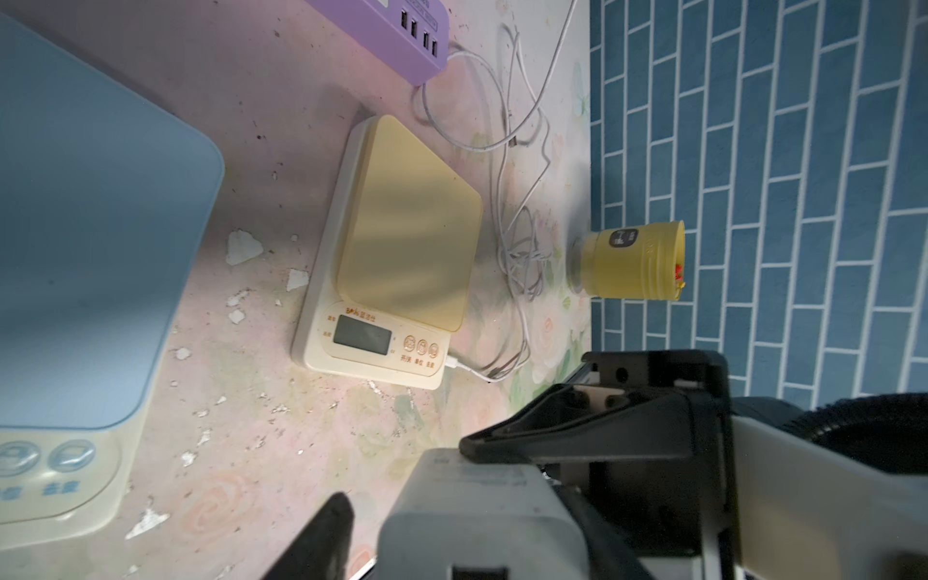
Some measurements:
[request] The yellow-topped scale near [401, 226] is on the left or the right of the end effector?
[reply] left
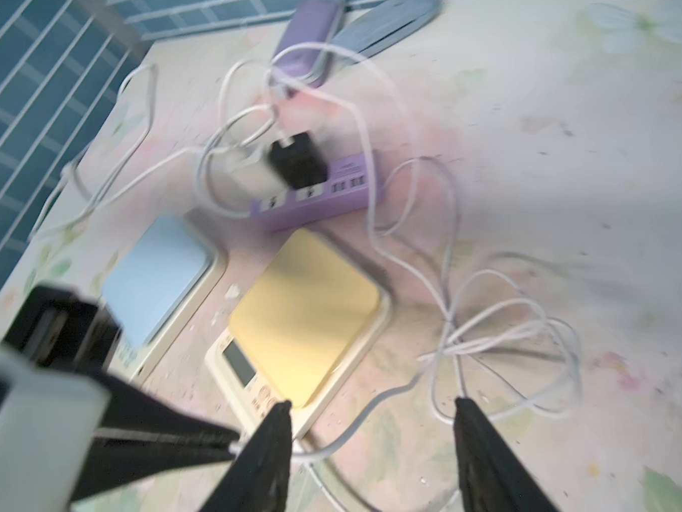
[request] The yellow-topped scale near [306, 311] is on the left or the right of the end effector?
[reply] left
